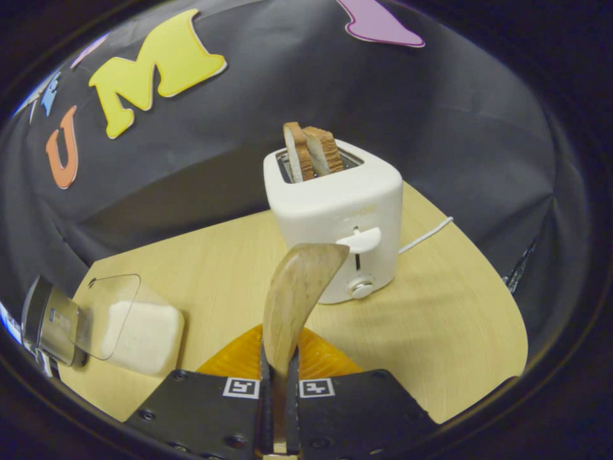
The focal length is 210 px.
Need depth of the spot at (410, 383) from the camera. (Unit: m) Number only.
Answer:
0.13
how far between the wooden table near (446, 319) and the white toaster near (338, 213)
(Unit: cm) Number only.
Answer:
19
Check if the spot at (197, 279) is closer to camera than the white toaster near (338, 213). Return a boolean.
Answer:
False
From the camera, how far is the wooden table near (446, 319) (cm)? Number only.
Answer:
18
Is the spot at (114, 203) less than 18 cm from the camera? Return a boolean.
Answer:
False
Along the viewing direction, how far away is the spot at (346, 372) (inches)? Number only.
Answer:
3
